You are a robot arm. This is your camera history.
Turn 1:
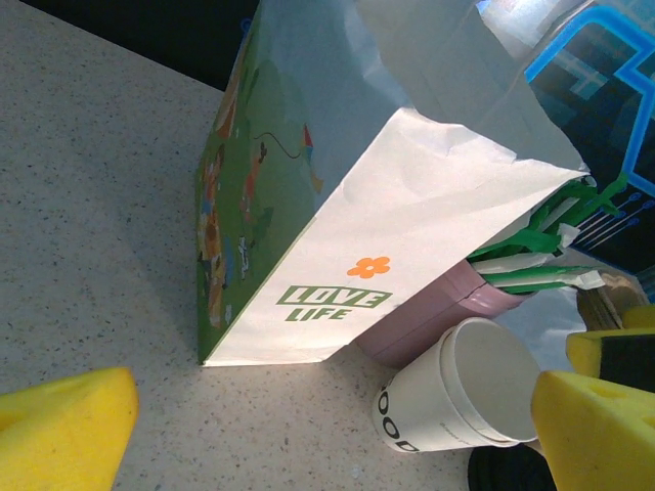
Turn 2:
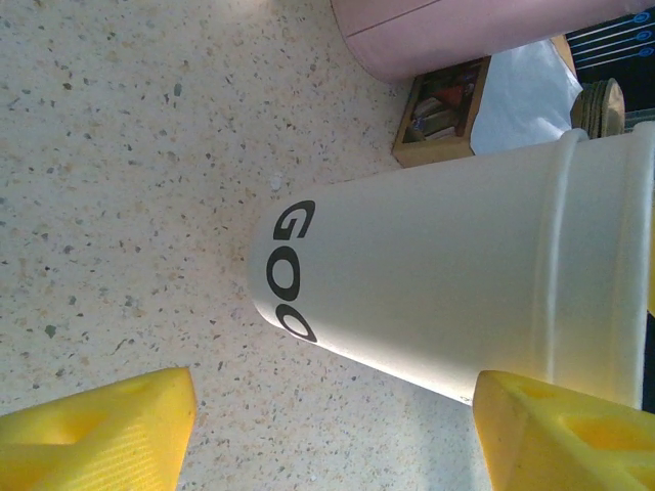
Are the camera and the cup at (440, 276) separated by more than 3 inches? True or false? True.
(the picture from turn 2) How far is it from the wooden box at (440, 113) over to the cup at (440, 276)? About 7.7 inches.
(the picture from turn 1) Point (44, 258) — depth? About 12.0 inches.
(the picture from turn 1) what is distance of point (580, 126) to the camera About 22.3 inches.
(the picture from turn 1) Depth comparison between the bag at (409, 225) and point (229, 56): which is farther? Point (229, 56).
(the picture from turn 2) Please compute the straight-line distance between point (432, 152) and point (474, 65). About 2.5 inches.
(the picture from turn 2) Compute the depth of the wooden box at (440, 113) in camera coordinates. About 10.4 inches.
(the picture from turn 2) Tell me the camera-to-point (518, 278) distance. About 3.4 inches.
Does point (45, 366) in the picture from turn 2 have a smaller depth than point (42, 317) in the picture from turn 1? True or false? True.
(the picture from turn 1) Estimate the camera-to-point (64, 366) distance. About 10.7 inches.
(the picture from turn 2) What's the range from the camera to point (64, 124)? About 5.4 inches.
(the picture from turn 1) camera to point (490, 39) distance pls About 9.4 inches.
